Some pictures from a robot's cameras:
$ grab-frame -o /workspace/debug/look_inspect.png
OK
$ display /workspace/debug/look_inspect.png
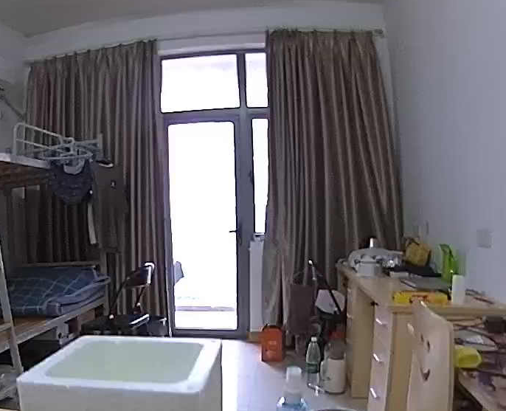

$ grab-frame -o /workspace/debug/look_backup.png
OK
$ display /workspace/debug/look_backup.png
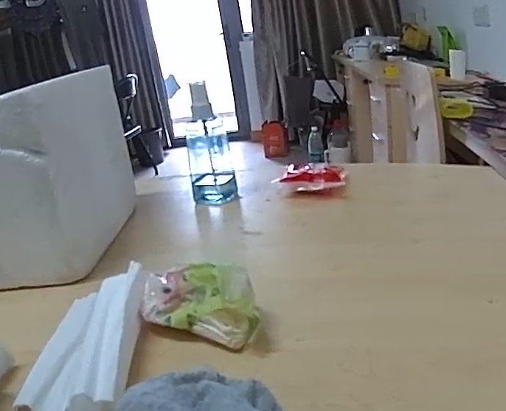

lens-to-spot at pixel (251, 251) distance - 0.4m
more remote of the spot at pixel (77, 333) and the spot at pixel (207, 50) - the spot at pixel (207, 50)
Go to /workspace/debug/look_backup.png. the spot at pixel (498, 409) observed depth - 0.2m
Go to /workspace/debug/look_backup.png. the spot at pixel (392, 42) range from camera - 2.6m
